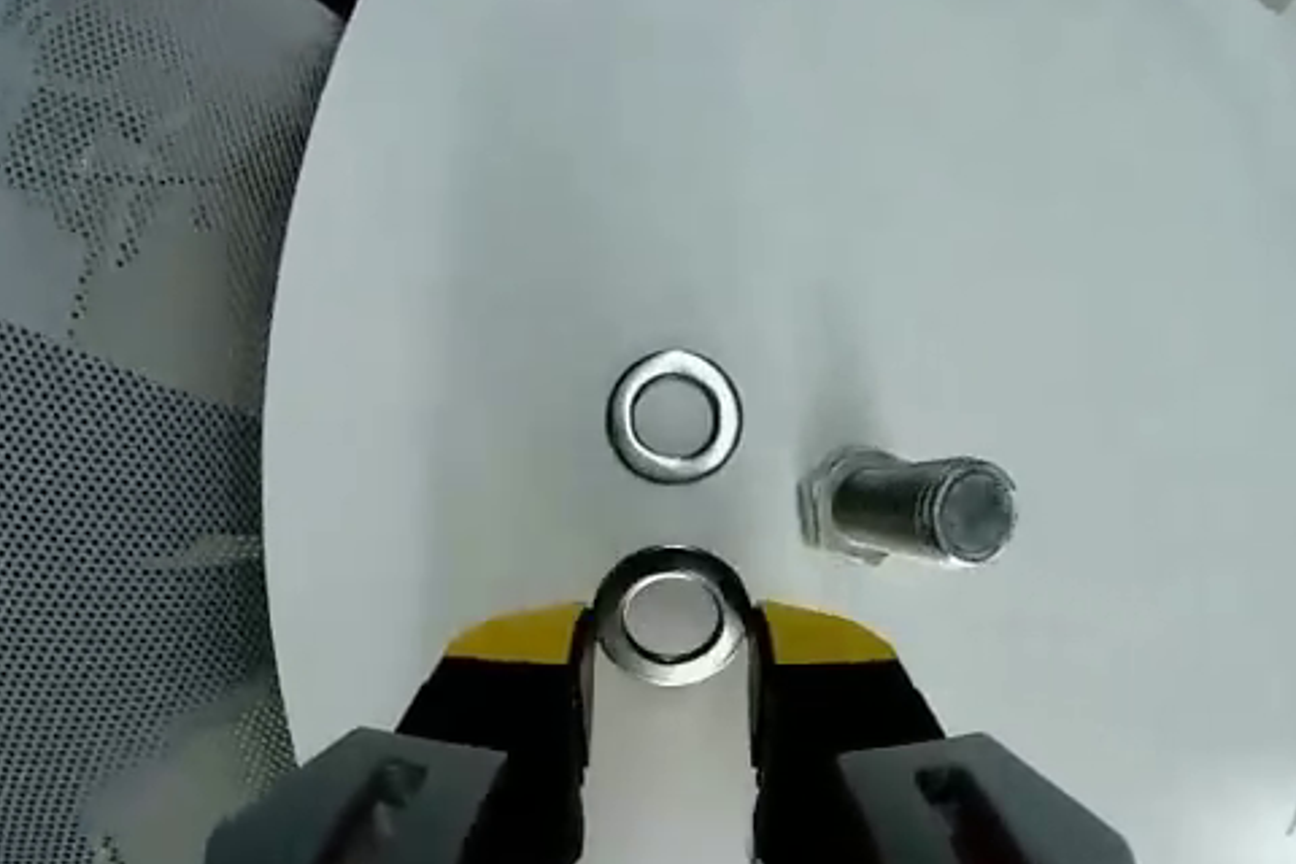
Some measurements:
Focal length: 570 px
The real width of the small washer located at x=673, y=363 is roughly 4 cm.
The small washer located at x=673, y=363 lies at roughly 16 cm from the camera.
